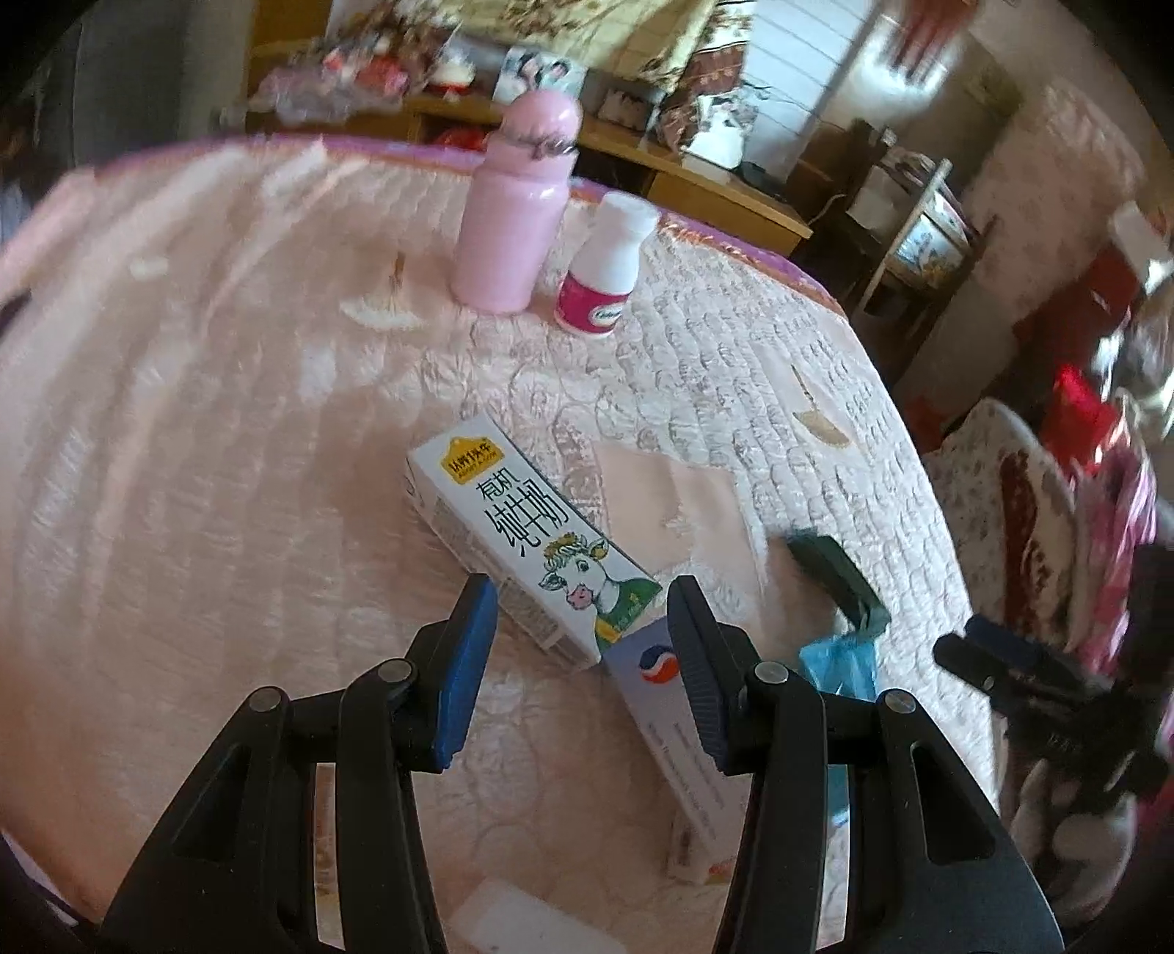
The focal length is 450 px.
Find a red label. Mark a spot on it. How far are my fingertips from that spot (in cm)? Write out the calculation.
Where the fingertips would meet: pixel (580, 597), depth ≈ 13.1 cm
Red label: pixel (593, 312), depth ≈ 30.8 cm
Ahead = object depth - fingertip depth = 30.8 - 13.1 = 17.7 cm
Right of the fingertips ≈ 0.9 cm
Down from the fingertips ≈ -15.4 cm
Straight-line distance = sqrt(ahead^2 + right^2 + down^2) = sqrt(17.7^2 + 0.9^2 + (-15.4)^2) = 23.5 cm
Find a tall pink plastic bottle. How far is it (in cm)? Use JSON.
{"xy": [519, 190], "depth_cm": 23.5}
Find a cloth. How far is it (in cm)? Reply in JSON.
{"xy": [210, 531], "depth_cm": 16.5}
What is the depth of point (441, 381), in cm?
26.1
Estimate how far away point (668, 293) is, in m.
0.417
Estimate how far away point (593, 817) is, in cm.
15.6
